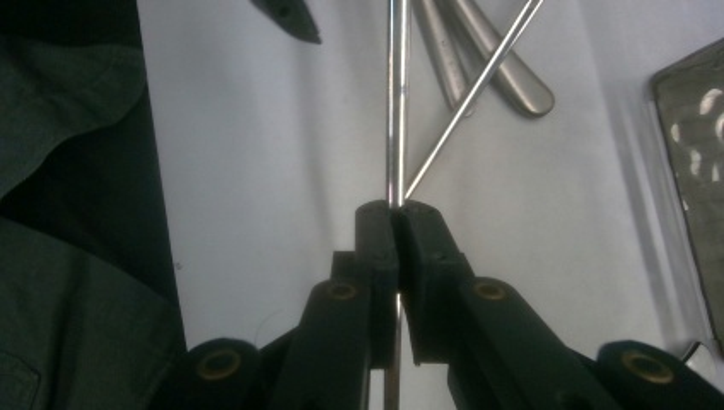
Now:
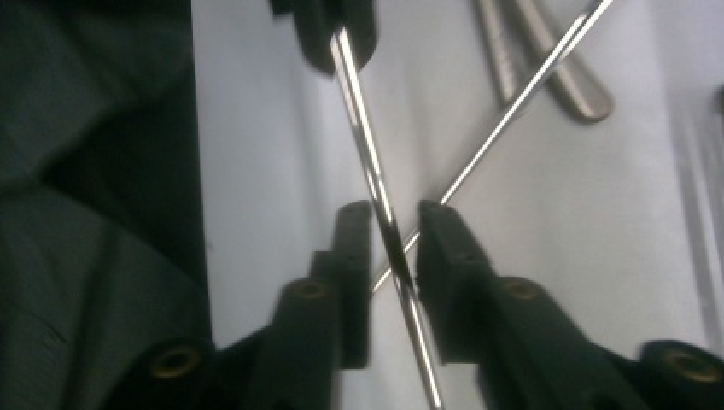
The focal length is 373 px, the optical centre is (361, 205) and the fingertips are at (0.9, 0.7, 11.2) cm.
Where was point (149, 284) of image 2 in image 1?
[122, 307]
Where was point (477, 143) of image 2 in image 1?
[431, 144]
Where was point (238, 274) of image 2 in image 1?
[208, 289]
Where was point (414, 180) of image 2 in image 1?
[373, 184]
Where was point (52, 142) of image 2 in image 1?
[9, 175]
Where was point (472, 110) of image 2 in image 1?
[423, 113]
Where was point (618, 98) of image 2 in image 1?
[559, 92]
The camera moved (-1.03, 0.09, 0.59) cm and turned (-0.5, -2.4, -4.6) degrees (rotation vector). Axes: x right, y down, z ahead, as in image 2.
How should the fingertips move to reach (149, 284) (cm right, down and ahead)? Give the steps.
In image 1: (122, 307)
Lens distortion: small, but the parallax is too slight for a reliable depth
Depth ≈ 20.8 cm
Right of the camera ≈ -12.0 cm
Down from the camera ≈ 4.5 cm
Offset = (right, down, depth) − fingertips = (-12.0, 4.5, 20.8) − (0.9, 0.7, 11.2) = (-12.9, 3.8, 9.6) cm
Would closing now pinch that exact spot? no
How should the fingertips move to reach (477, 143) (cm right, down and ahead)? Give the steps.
In image 1: (431, 144)
Lens distortion: small
With the camera's turn undone = (431, 144) rotated by (0.5, 2.4, 4.6) degrees = (452, 147)
Parallax in x = 452 − 477 = -25 px
Pixels from centre = 452 − 361 = 91 px
Depth = (focal length × move right − pixels from centre × move ahead) / parallax = (373 × (-1.03) − 91 × 0.59) / (-25) = (-384.19 − 53.69) / (-25) = -437.88 / (-25) = 17.5 cm
Right of the camera = (x − centre x) × depth / focal length = (477 − 361) × 17.5 / 373 = 5.4 cm
Down from the camera = (y − centre y) × depth / focal length = (143 − 205) × 17.5 / 373 = -2.9 cm
Offset = (right, down, depth) − fingertips = (5.4, -2.9, 17.5) − (0.9, 0.7, 11.2) = (4.5, -3.6, 6.3) cm
Would closing now pinch that exact spot? no
